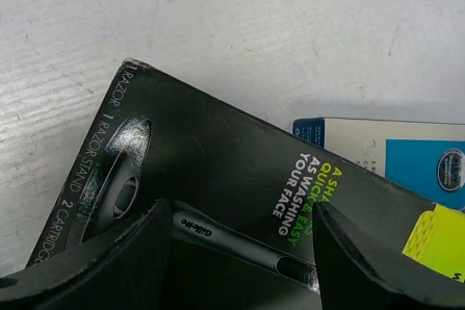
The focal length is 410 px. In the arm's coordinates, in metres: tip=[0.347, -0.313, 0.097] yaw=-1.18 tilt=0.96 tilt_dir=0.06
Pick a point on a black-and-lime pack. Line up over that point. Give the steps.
Black-and-lime pack: pixel (241, 181)
Spot straight below the gripper: (236, 206)
Error right in the picture ≈ 0.002 m
Error up in the picture ≈ 0.010 m
Picture right, in the arm's axes = (cos(yaw), sin(yaw)) = (cos(-1.18), sin(-1.18)) = (0.381, -0.925)
Picture up, in the arm's axes = (-sin(yaw), cos(yaw)) = (0.925, 0.381)
Move = error right × picture right + error up × picture up = 0.002 × (0.381, -0.925) + 0.010 × (0.925, 0.381) = (0.010, 0.002) m
New position = tip + move = (0.347, -0.313) + (0.010, 0.002) = (0.357, -0.311) m
Distance to move = √(0.010² + 0.002²) = 0.010 m
Already lined up (within 0.02 m)? 0.010 < 0.02, so yes
